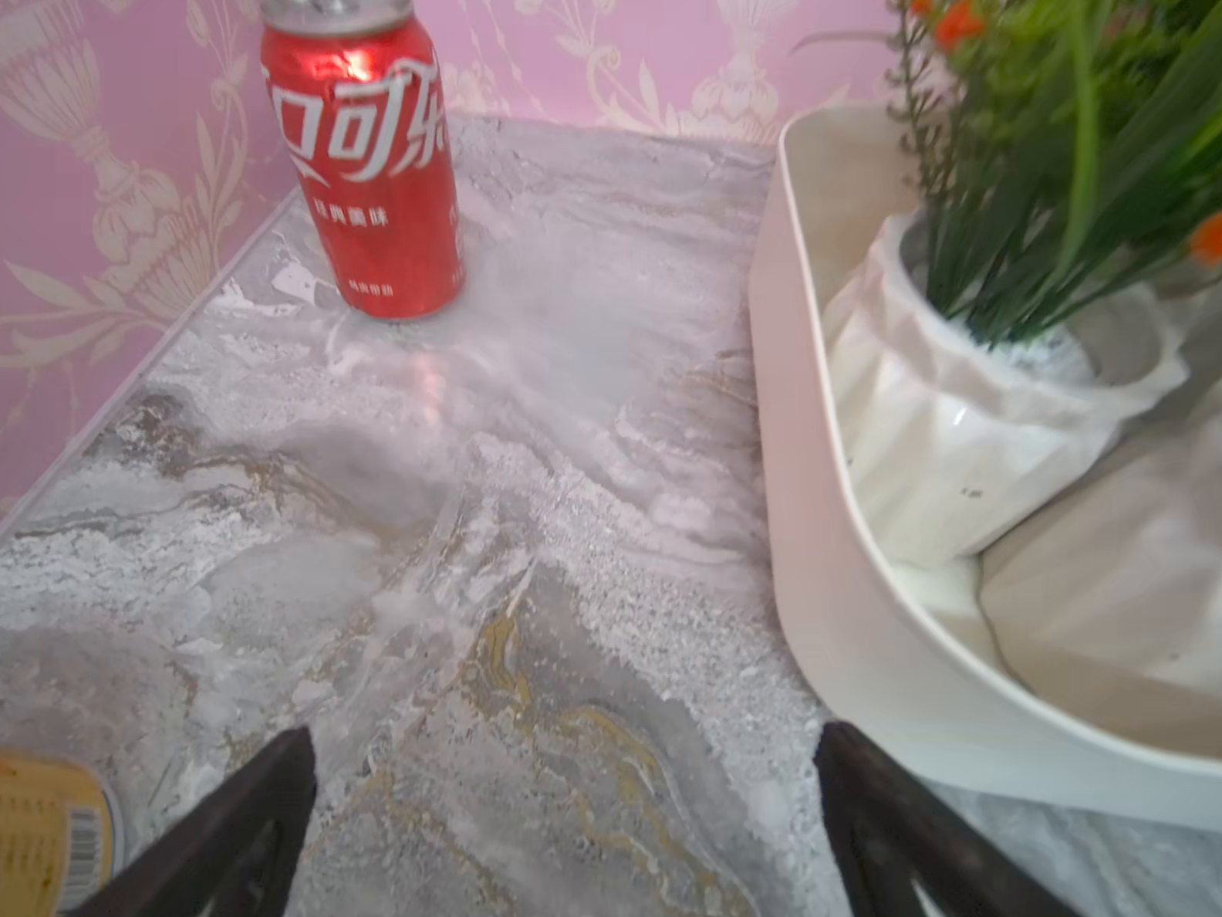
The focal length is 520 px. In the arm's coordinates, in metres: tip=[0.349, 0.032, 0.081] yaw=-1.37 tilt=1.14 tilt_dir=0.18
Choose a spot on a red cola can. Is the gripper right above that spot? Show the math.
Red cola can: at (350, 62)
Where the gripper would land: (559, 801)
Offset right in the image ≈ -0.074 m
Offset up in the image ≈ 0.187 m
Image right, in the arm's axes = (cos(yaw), sin(yaw)) = (cos(-1.37), sin(-1.37)) = (0.199, -0.980)
Image up, in the arm's axes = (-sin(yaw), cos(yaw)) = (0.980, 0.199)
Move = offset right * image right + offset up * image up = -0.074 * (0.199, -0.980) + 0.187 * (0.980, 0.199) = (0.169, 0.110) m
Goal = tip + move = (0.349, 0.032) + (0.169, 0.110) = (0.518, 0.142) m
Distance to move = sqrt(0.169^2 + 0.110^2) = 0.202 m
Lined up (within 0.02 m)? 0.202 >= 0.02, so no
